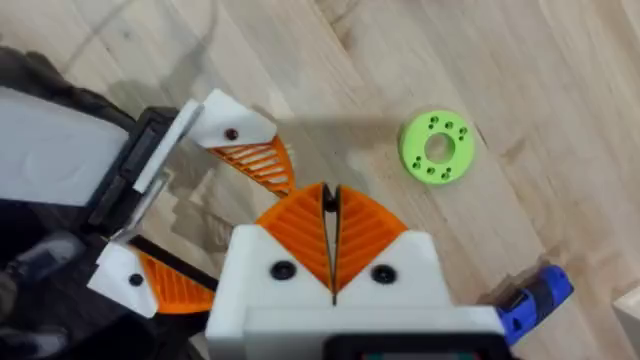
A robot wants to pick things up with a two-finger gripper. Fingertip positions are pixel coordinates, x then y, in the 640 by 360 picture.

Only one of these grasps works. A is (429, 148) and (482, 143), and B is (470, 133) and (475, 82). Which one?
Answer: A

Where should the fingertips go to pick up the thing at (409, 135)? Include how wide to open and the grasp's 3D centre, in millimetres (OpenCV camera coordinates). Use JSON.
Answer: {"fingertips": [[434, 144], [442, 103]], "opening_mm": 51, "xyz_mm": [138, -61, 444]}

